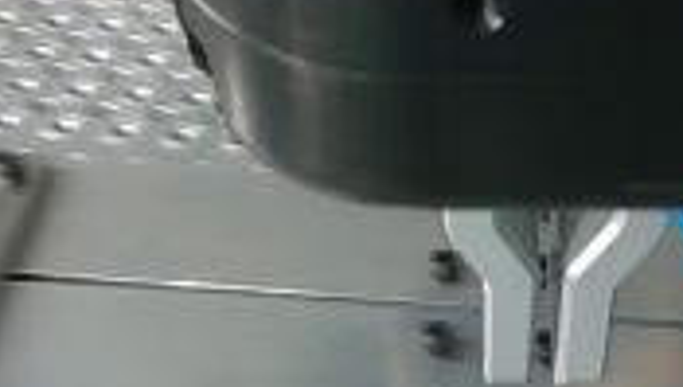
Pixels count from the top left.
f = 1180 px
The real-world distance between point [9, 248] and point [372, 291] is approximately 11.1 cm.
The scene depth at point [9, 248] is 36.9 cm.
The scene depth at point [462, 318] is 34.1 cm.
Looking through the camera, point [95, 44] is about 45.0 cm away.
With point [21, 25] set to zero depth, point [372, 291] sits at -10.9 cm.
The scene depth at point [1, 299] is 35.6 cm.
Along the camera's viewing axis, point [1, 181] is 38.7 cm out.
